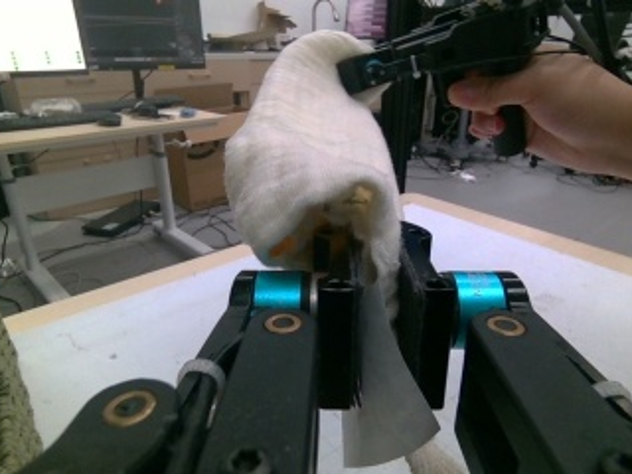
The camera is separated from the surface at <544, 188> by 302 centimetres.
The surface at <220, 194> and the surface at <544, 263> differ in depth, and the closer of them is the surface at <544, 263>.
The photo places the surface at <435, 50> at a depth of 27 centimetres.
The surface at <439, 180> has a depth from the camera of 320 centimetres.
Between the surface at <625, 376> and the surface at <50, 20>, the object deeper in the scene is the surface at <50, 20>.
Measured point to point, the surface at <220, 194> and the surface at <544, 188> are 225 centimetres apart.
